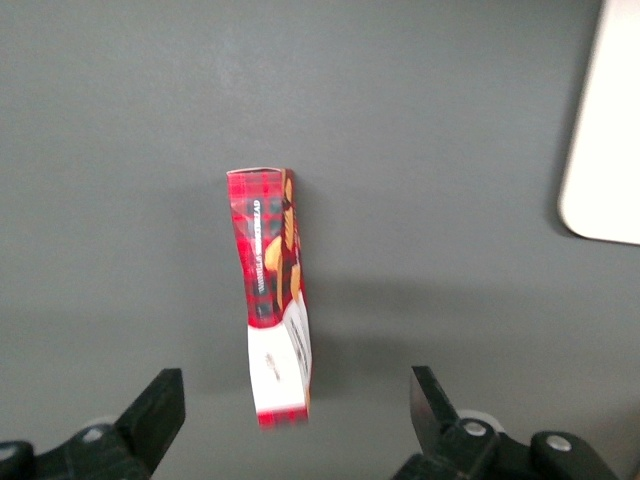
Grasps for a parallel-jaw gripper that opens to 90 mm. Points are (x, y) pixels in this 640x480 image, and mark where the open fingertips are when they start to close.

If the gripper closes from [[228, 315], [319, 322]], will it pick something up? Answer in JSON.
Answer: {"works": true}

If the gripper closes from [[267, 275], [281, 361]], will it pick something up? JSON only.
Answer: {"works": false, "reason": "too_narrow"}

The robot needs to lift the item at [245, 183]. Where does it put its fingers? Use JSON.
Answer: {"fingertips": [[224, 304], [318, 305]]}

